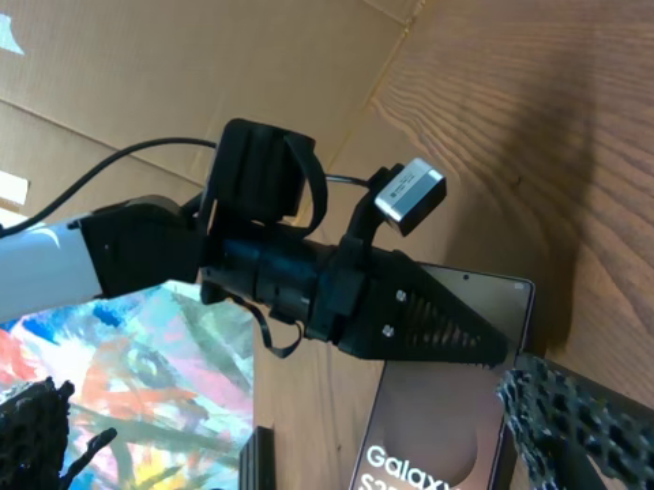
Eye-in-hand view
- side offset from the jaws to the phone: 3.8 in to the right
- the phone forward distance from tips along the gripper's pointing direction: 4.4 in
